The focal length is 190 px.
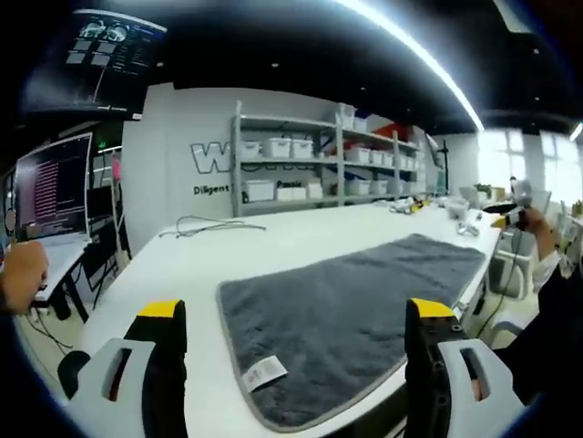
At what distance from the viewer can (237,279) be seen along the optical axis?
0.406 meters

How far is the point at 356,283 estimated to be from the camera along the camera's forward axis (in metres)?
0.374

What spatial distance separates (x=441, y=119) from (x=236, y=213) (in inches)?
204.43

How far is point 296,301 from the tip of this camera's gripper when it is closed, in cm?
22.4

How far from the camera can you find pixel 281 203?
258.9 cm

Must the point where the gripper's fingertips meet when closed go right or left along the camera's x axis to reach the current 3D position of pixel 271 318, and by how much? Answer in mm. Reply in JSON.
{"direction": "left", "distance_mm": 36}

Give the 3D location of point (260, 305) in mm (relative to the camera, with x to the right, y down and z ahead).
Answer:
(-60, 151, 314)

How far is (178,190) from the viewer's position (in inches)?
92.50

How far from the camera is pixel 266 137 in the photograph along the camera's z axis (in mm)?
2766

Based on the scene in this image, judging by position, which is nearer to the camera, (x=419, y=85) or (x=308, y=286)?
(x=308, y=286)

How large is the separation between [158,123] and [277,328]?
2.839 meters

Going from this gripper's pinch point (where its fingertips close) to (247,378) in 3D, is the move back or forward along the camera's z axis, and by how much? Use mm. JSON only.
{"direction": "forward", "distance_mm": 38}

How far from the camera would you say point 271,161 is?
2.305 m

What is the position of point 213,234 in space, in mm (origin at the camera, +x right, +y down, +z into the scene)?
(-363, 70, 806)

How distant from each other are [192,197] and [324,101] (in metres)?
2.893

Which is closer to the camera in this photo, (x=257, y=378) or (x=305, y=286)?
(x=257, y=378)

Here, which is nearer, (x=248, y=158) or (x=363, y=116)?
(x=248, y=158)

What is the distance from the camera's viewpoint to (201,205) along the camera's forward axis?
8.379ft

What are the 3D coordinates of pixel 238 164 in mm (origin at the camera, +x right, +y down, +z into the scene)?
(-666, -634, 2135)

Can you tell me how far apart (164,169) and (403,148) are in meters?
4.656

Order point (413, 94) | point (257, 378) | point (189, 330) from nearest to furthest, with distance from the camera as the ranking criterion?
point (257, 378) < point (189, 330) < point (413, 94)

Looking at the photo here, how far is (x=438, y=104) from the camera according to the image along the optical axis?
2727mm

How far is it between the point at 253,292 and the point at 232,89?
123.23 inches

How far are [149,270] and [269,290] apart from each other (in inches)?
14.47

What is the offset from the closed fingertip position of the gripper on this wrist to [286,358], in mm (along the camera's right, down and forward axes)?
(-8, 123, 73)

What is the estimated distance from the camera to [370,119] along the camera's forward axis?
12.288 ft

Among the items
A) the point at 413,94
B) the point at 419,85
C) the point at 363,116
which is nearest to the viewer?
the point at 419,85
